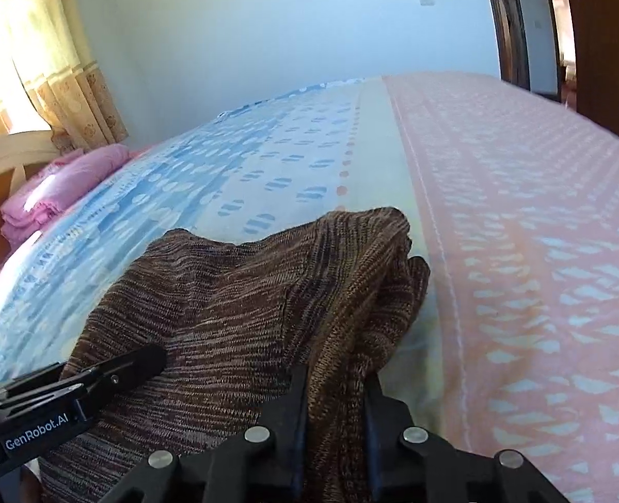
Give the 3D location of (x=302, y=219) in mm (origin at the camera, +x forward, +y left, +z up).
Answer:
(269, 6, 27)

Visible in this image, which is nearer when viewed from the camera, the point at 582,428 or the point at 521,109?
the point at 582,428

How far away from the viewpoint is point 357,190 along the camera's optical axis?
28.4cm

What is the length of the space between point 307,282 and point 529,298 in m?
0.12

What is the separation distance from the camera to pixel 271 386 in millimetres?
117

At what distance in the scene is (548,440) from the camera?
0.08 meters

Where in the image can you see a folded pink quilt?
[54,189]

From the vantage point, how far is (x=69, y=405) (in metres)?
0.10

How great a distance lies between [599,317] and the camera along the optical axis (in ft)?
0.36

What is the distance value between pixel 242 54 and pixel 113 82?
0.90 meters

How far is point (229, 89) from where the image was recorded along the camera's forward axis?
197.2 centimetres

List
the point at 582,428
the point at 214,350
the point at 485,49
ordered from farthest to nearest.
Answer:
the point at 485,49, the point at 214,350, the point at 582,428

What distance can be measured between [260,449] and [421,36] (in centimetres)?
218.1

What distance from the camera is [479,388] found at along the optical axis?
0.11m

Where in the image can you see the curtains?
(45, 55)

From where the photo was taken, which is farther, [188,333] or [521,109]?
[521,109]

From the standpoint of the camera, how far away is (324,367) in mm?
96

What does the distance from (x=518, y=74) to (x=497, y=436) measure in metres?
4.03

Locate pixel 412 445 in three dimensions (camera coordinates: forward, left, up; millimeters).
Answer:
(63, -24, -46)
